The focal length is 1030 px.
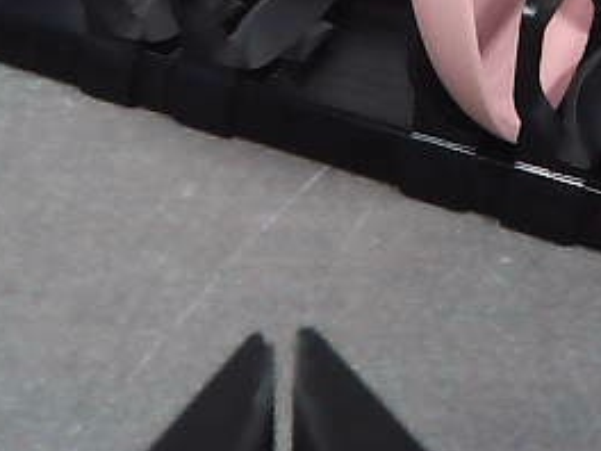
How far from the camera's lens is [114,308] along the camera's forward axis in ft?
1.003

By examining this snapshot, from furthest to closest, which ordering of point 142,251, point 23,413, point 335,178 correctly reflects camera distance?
point 335,178 > point 142,251 > point 23,413

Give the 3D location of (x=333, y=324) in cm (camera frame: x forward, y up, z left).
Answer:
(30.3, -2.8, -1.0)

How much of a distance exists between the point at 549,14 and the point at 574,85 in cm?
5.7

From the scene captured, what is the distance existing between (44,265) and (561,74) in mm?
197

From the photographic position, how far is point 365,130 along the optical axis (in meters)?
0.348

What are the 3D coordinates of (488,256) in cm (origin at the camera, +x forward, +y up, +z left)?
(32.7, -0.9, -5.9)

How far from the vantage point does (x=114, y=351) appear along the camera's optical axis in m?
0.292

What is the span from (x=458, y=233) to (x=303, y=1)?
0.133 meters

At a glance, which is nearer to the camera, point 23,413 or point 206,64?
point 23,413

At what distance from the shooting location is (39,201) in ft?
1.128

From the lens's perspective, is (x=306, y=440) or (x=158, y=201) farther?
(x=158, y=201)

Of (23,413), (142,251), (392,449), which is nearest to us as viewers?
(392,449)

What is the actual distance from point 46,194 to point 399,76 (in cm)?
14.7

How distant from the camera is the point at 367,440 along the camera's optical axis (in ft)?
0.323

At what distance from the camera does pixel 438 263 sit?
32.5 centimetres

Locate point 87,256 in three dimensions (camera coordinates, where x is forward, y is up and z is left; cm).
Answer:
(32.3, -1.0, 6.6)

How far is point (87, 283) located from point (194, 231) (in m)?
0.040

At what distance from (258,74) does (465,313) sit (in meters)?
0.128

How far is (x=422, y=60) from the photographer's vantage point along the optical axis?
325mm

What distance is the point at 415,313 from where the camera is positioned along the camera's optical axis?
307 mm

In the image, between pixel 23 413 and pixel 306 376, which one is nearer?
pixel 306 376

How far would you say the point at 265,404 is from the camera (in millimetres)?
108
